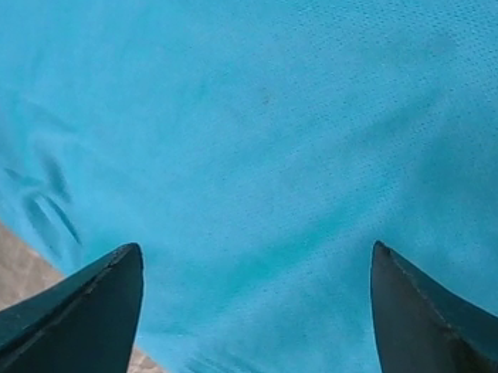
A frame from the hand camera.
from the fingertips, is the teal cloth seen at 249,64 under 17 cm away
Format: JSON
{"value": true}

